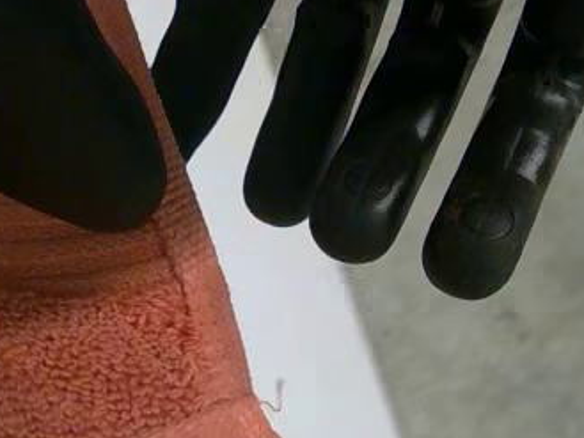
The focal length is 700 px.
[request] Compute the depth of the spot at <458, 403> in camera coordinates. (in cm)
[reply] 52.0 centimeters
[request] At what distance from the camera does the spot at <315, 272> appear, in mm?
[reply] 498 millimeters
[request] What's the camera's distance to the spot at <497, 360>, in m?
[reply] 0.511 meters
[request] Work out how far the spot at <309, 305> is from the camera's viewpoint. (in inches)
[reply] 18.8 inches
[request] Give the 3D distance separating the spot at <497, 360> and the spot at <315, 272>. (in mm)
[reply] 149 millimeters
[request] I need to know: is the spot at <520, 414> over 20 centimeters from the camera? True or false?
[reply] True
